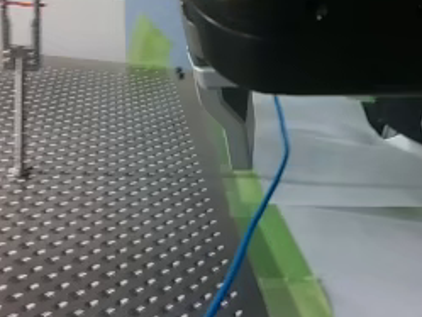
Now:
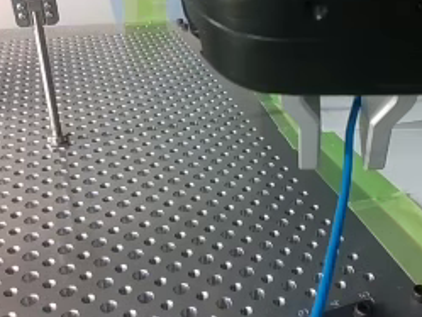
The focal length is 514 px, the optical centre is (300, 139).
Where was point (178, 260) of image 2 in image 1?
[82, 309]
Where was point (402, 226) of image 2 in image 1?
[301, 311]
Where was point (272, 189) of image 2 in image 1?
[195, 252]
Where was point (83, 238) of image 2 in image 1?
[5, 272]
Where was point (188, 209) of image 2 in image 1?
[110, 260]
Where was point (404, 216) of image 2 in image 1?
[307, 301]
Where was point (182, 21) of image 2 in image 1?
[179, 69]
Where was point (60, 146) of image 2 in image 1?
[19, 178]
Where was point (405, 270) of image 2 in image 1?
out of view
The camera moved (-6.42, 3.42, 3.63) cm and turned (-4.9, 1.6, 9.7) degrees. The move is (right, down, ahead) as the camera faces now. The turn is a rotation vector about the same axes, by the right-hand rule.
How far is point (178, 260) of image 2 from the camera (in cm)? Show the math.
In image 1: (82, 309)
Lens distortion: small
Corrected for the turn = (82, 309) rotated by (4.9, -1.6, -9.7) degrees = (99, 298)
Shift in x = 99 − 178 = -79 px
Pixels from centre = 99 − 300 = -201 px
Depth = (focal length × move right − pixels from centre × move ahead) / shift = (514 × (-6.42) − (-201) × 3.63) / (-79) = (-3299.88 − (-729.63)) / (-79) = -2570.25 / (-79) = 32.5 cm
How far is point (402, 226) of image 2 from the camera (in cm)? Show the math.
In image 1: (301, 311)
Lens distortion: small
Corrected for the turn = (301, 311) rotated by (4.9, -1.6, -9.7) degrees = (311, 262)
Shift in x = 311 − 402 = -91 px
Pixels from centre = 311 − 300 = 11 px
Depth = (focal length × move right − pixels from centre × move ahead) / shift = (514 × (-6.42) − 11 × 3.63) / (-91) = (-3299.88 − 39.93) / (-91) = -3339.81 / (-91) = 36.7 cm
